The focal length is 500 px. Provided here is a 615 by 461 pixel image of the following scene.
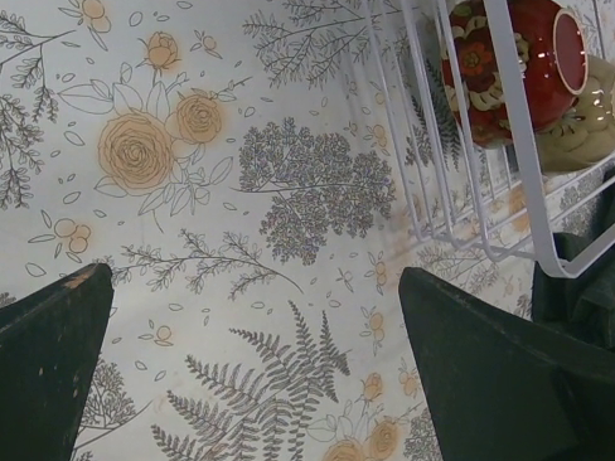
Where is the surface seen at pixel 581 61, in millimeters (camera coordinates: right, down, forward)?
(193, -120, 362)

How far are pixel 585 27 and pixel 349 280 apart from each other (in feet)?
1.455

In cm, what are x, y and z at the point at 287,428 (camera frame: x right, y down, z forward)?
(-1.2, 11.8, 29.7)

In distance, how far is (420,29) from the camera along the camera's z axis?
0.386 metres

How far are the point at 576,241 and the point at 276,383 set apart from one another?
339mm

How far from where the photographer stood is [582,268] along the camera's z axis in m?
0.274

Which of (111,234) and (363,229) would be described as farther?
(363,229)

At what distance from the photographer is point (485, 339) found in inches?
3.91

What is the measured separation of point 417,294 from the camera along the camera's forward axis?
5.52 inches

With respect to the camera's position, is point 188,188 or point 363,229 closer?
point 188,188

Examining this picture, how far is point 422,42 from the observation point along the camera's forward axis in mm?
387

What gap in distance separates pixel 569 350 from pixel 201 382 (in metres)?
0.208

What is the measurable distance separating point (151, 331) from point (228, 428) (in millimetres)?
73

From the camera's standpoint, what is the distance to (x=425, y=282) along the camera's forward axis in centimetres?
13.4

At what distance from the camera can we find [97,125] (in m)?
0.228

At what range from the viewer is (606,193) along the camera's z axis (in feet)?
1.911

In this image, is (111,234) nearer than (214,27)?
Yes

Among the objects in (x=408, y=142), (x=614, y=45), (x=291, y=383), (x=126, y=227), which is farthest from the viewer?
(x=614, y=45)

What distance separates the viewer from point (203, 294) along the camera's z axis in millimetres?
263

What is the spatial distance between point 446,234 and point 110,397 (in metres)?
0.267

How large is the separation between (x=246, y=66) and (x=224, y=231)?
9.7 cm

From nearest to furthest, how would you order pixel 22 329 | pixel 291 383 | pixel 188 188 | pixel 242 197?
pixel 22 329 → pixel 188 188 → pixel 242 197 → pixel 291 383

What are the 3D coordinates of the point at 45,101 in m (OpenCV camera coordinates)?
(-0.119, -0.059, 0.212)
